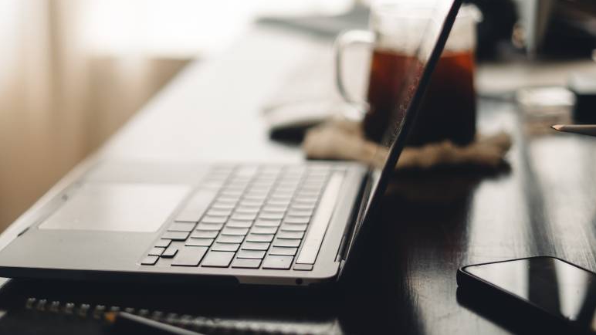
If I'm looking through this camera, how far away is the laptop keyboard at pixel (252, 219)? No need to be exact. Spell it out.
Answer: Eighty-eight centimetres.
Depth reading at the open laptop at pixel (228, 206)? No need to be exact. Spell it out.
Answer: Ninety-two centimetres.
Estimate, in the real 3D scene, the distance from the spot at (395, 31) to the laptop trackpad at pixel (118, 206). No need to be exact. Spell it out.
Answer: Twenty-nine centimetres.
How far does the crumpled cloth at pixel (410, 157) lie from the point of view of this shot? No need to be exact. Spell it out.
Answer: One hundred five centimetres.
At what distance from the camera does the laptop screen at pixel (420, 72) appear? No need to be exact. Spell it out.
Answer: Eighty-eight centimetres.
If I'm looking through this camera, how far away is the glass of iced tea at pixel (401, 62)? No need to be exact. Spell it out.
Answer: One hundred six centimetres.
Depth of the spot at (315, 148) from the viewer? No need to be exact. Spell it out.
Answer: One hundred ten centimetres.
